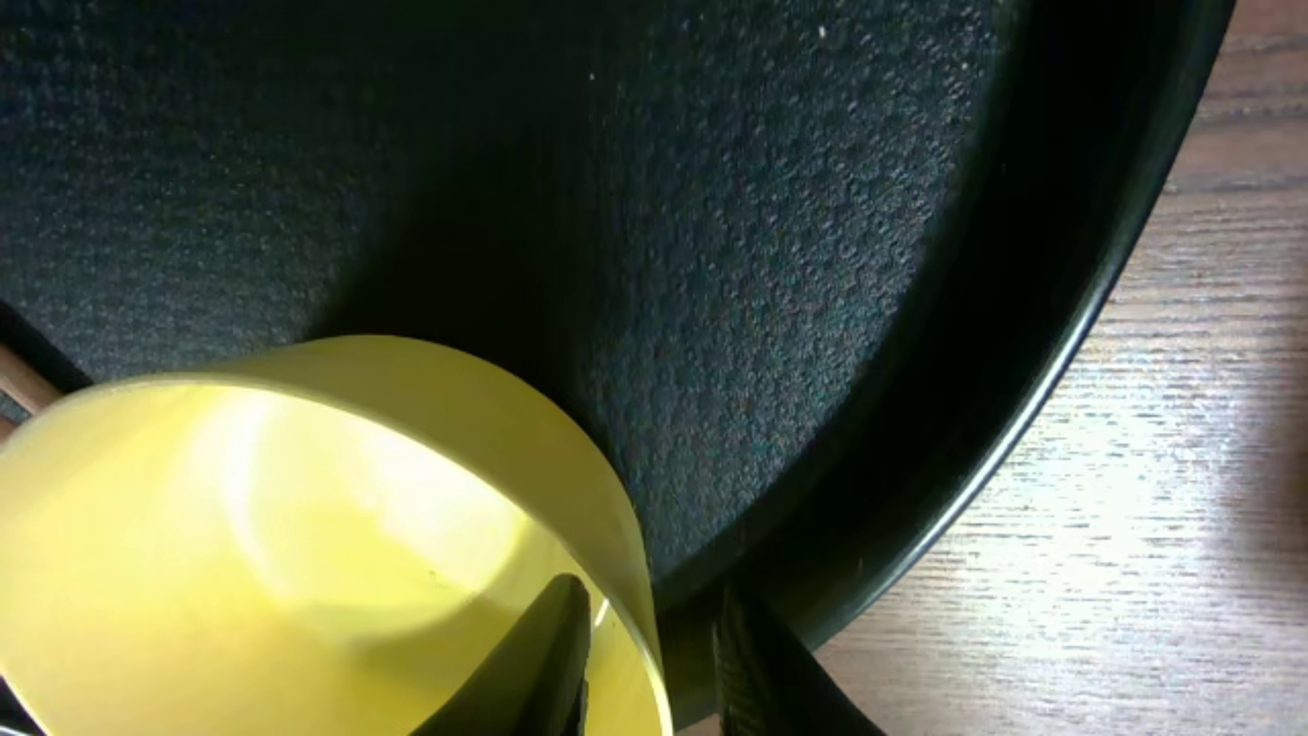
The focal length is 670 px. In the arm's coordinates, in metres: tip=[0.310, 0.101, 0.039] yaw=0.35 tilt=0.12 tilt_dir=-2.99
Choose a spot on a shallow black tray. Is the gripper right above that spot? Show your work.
Shallow black tray: pixel (765, 215)
Where the gripper would land: (649, 599)
Offset right in the image ≈ 0.016 m
Offset up in the image ≈ 0.049 m
Image right, in the arm's axes = (cos(yaw), sin(yaw)) = (cos(0.35), sin(0.35)) = (0.939, 0.343)
Image up, in the arm's axes = (-sin(yaw), cos(yaw)) = (-0.343, 0.939)
Move = offset right · image right + offset up · image up = 0.016 · (0.939, 0.343) + 0.049 · (-0.343, 0.939) = (-0.002, 0.051) m
Target = tip + move = (0.310, 0.101) + (-0.002, 0.051) = (0.308, 0.152) m
Length of the move = √((-0.002)² + 0.051²) = 0.051 m
Lined up (within 0.02 m)? 0.051 ≥ 0.02, so no
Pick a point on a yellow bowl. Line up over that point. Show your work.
Yellow bowl: pixel (297, 518)
Where the gripper would land: (649, 599)
Offset right in the image ≈ -0.086 m
Offset up in the image ≈ -0.023 m (measured parallel to the ground, though from here the point appears above the landing spot)
Image right, in the arm's axes = (cos(yaw), sin(yaw)) = (cos(0.35), sin(0.35)) = (0.939, 0.343)
Image up, in the arm's axes = (-sin(yaw), cos(yaw)) = (-0.343, 0.939)
Move = offset right · image right + offset up · image up = -0.086 · (0.939, 0.343) + (-0.023) · (-0.343, 0.939) = (-0.073, -0.051) m
Target = tip + move = (0.310, 0.101) + (-0.073, -0.051) = (0.237, 0.050) m
Length of the move = √((-0.073)² + (-0.051)²) = 0.089 m
Lined up already (within 0.02 m)? 0.089 ≥ 0.02, so no
